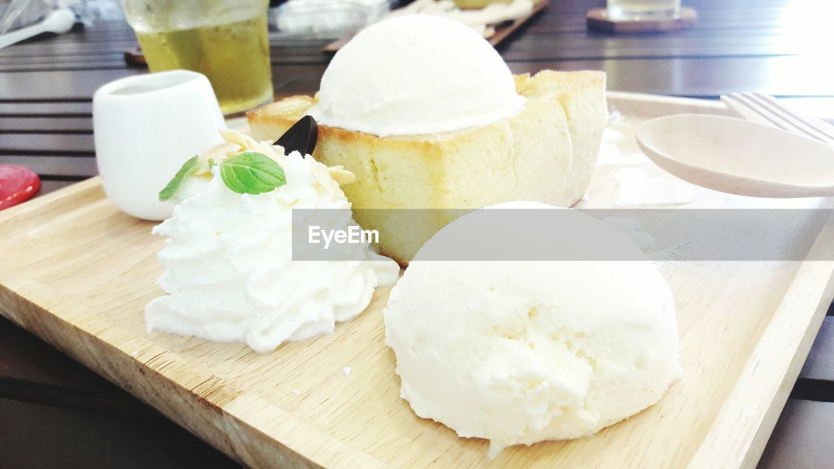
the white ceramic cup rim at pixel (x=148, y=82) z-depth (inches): 12.5
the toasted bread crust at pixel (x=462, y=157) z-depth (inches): 10.2
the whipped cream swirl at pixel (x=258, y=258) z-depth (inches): 9.5
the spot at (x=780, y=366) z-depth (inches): 8.0
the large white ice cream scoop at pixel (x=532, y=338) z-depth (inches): 8.2
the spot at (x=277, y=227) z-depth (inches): 9.6
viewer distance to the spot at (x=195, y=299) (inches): 9.6
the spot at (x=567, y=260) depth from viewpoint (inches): 8.4
